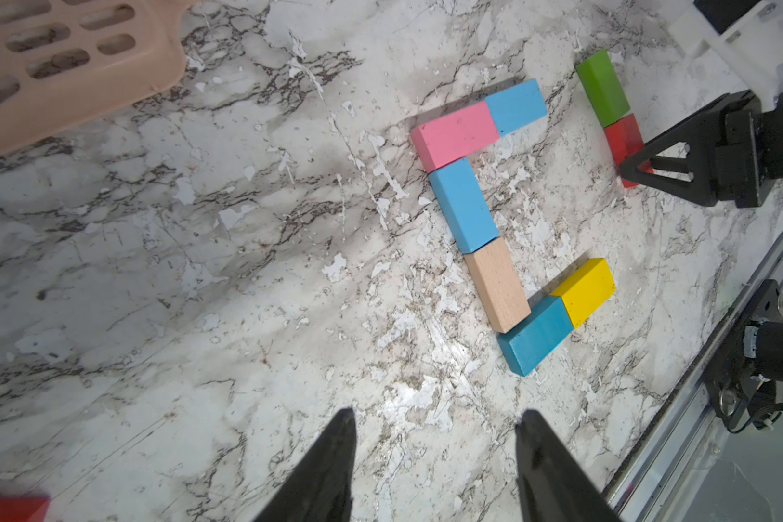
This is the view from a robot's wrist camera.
lateral move to align with the grey-blue block at pixel (541, 332) (millimetres; use signs: + is right): 81
fingertips → the light blue block at pixel (454, 181) (millimetres): 155
the red block at pixel (624, 137) side-to-side offset (millimetres; use signs: + is right): 180
end effector to the grey-blue block at pixel (541, 332) axial (millimetres): 128
the red block at pixel (624, 137) range from camera (millimetres): 307
